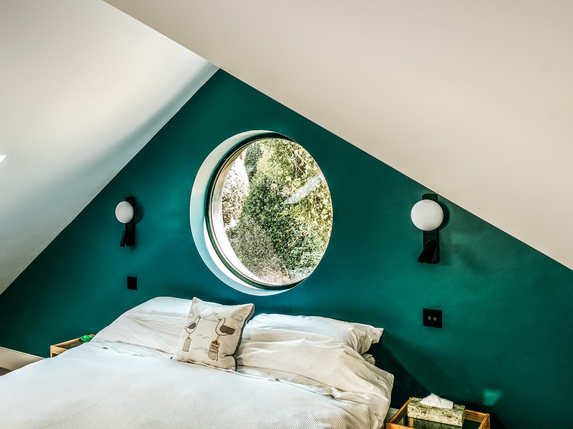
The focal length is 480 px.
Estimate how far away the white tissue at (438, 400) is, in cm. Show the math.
Endpoints: (421, 399), (453, 406)
True span ~ 15.6 cm
Span in the image = sqrt((453 - 421)**2 + (406 - 399)**2) = 33 px
Depth = focal length * true span / span in the image = 480 * 15.6 / 33 = 226.9 cm
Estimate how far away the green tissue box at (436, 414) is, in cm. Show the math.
Endpoints: (407, 406), (464, 417)
True span ~ 26.6 cm
Span in the image = sqrt((464 - 407)**2 + (417 - 406)**2) = 58 px
Depth = focal length * true span / span in the image = 480 * 26.6 / 58 = 220.1 cm
